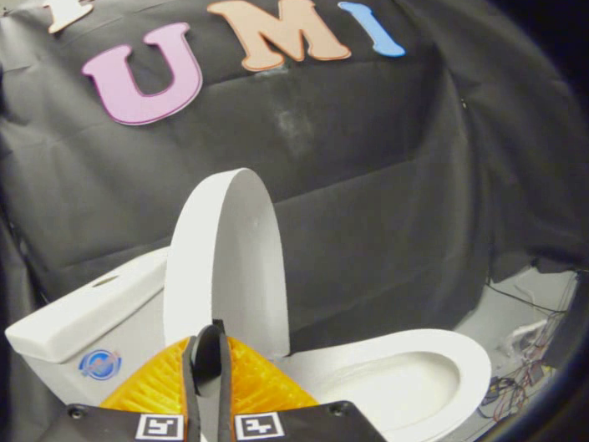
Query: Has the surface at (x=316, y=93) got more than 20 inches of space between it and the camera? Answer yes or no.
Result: Yes
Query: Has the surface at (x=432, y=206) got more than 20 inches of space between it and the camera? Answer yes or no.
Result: Yes
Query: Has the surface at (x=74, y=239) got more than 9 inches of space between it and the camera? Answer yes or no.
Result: Yes
